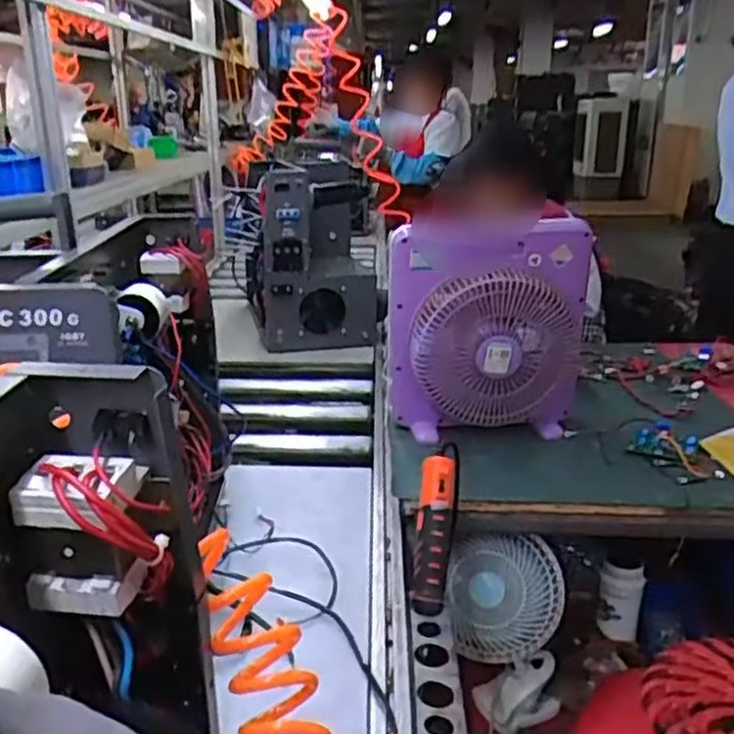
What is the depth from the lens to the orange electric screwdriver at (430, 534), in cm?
96.3
